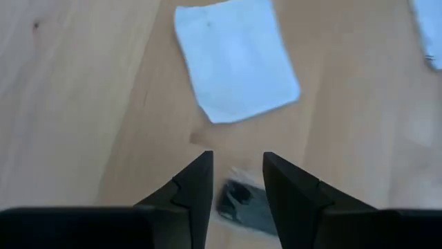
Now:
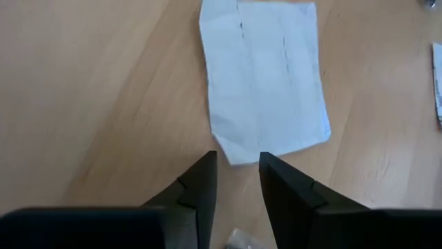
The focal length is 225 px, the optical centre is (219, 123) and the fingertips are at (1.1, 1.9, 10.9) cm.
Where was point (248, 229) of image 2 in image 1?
[243, 167]
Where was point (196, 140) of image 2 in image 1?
[189, 113]
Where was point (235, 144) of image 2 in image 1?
[218, 110]
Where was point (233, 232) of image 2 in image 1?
[231, 167]
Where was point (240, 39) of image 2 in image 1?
[211, 34]
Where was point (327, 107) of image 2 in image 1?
[294, 72]
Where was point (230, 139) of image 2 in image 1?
[214, 107]
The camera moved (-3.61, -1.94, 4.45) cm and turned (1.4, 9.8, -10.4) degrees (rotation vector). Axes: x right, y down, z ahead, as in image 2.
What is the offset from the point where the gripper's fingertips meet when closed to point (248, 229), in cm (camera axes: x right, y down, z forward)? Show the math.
In image 1: (243, 167)
Lens distortion: small
Corrected for the turn = (243, 167) rotated by (-1.4, -9.8, 10.4) degrees = (196, 173)
Parallax in y = 173 - 229 = -56 px
Pixels from centre = 173 - 123 = 50 px
Depth = (focal length * move down - pixels from centre * move ahead) / parallax = (225 * (-1.94) - 50 * 4.45) / (-56) = (-436.5 - 222.5) / (-56) = -659 / (-56) = 11.8 cm
Right of the camera = (x - centre x) * depth / focal length = (248 - 219) * 11.8 / 225 = 1.5 cm
Down from the camera = (y - centre y) * depth / focal length = (229 - 123) * 11.8 / 225 = 5.6 cm
Offset = (right, down, depth) - fingertips = (1.5, 5.6, 11.8) - (1.1, 1.9, 10.9) = (0.4, 3.7, 0.9) cm
If I closed now, would that point be between the fingertips? no
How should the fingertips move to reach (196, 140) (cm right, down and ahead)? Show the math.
In image 1: (189, 113)
Lens distortion: small
Corrected for the turn = (189, 113) rotated by (-1.4, -9.8, 10.4) degrees = (151, 109)
Parallax in x = 151 - 196 = -45 px
Pixels from centre = 151 - 219 = -68 px
Depth = (focal length * move right - pixels from centre * move ahead) / parallax = (225 * (-3.61) - (-68) * 4.45) / (-45) = (-812.25 - (-302.6)) / (-45) = -509.65 / (-45) = 11.3 cm
Right of the camera = (x - centre x) * depth / focal length = (196 - 219) * 11.3 / 225 = -1.2 cm
Down from the camera = (y - centre y) * depth / focal length = (140 - 123) * 11.3 / 225 = 0.9 cm
Offset = (right, down, depth) - fingertips = (-1.2, 0.9, 11.3) - (1.1, 1.9, 10.9) = (-2.3, -1.0, 0.4) cm
If I closed now, would that point be between the fingertips? maybe
